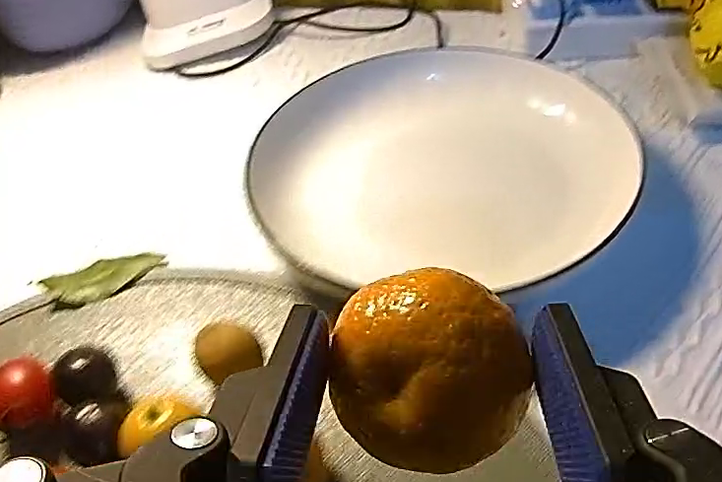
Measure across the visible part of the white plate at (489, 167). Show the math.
Real size ≈ 17.5 cm
Edge pixels: (247, 167), (642, 173)
Apparent size = sqrt((642 - 247)^2 + (173 - 167)^2) = 395 px
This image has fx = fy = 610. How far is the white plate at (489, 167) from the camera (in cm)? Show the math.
Distance from the camera = focal length * real size / apparent size = 610 * 17.5 / 395 = 27.0 cm
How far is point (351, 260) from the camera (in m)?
0.250
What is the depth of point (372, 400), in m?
0.110
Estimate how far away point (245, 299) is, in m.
0.238
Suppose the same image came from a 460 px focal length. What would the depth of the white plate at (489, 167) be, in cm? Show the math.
Distance from the camera = focal length * real size / apparent size = 460 * 17.5 / 395 = 20.4 cm
